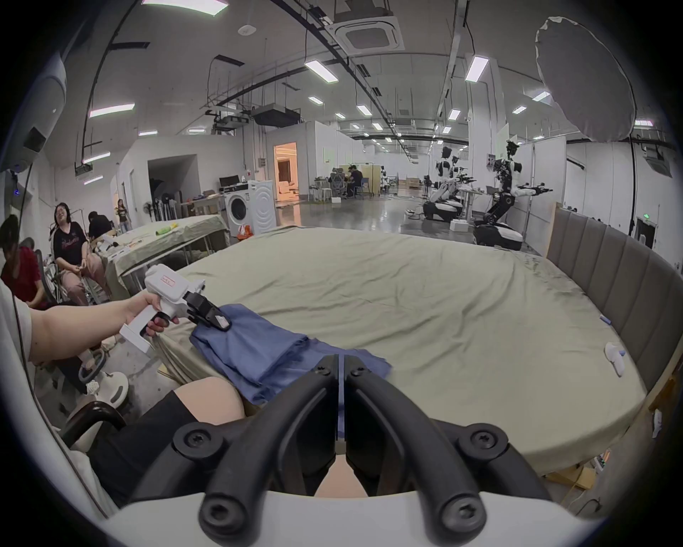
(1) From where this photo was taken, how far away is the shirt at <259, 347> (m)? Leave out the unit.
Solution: 0.36
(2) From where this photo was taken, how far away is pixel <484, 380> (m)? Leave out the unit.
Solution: 0.30
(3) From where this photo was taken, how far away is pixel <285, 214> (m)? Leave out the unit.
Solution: 4.88
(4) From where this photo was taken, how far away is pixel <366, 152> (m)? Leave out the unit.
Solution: 7.33
